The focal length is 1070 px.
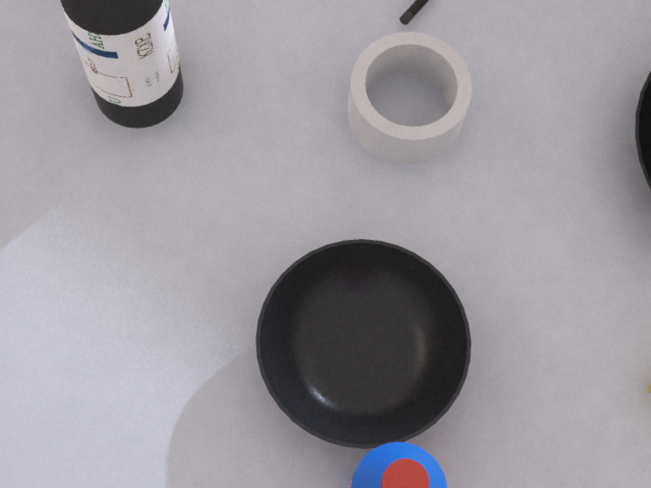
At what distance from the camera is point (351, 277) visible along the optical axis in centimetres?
84.7

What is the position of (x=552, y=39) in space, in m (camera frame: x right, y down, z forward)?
(0.202, -0.182, 0.948)

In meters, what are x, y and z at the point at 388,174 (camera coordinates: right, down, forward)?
(0.053, -0.058, 0.898)

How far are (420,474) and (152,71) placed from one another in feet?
1.22

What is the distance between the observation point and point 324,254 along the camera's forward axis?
82.8 centimetres

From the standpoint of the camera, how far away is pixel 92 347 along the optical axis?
83.9 cm

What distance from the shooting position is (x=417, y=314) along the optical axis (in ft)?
2.77

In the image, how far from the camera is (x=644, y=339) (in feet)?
2.81

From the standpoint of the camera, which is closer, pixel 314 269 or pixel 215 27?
pixel 314 269

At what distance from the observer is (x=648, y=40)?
3.122ft

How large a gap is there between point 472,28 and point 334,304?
287 mm

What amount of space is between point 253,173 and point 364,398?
21.0 centimetres

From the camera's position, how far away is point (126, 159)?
2.933ft

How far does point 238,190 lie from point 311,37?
0.16 metres

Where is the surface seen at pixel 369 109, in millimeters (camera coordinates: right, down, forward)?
(36, -109, 865)

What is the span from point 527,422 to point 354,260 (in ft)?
0.60

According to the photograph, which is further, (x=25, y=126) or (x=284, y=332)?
(x=25, y=126)

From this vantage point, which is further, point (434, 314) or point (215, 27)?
point (215, 27)

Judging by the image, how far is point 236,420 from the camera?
82.3 centimetres

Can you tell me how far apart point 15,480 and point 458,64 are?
0.48 metres

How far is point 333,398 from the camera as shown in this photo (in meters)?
0.83
